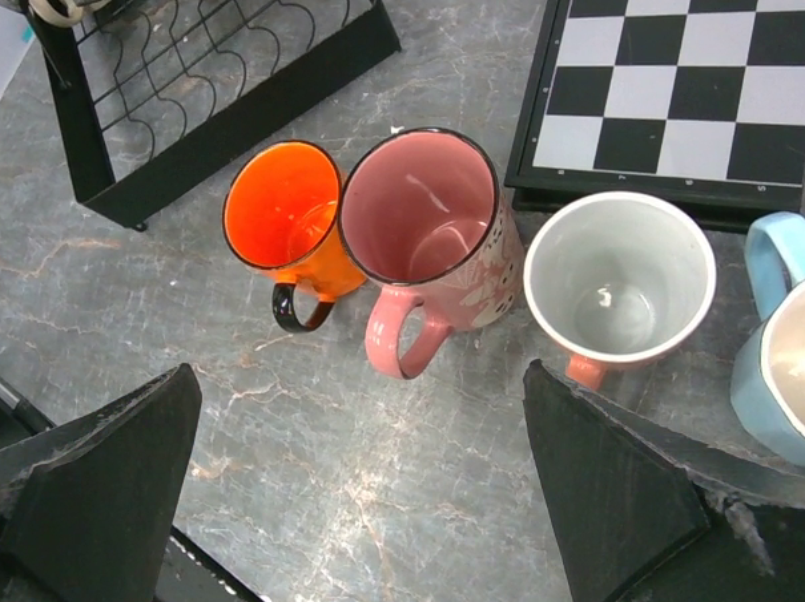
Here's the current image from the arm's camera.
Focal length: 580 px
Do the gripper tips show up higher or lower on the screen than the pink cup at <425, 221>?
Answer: Lower
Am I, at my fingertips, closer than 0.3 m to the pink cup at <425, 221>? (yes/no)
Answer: Yes
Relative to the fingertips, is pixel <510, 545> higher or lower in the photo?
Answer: Lower
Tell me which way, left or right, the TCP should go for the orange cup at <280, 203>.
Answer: Left
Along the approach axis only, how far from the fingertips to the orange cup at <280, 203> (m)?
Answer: About 0.244 m
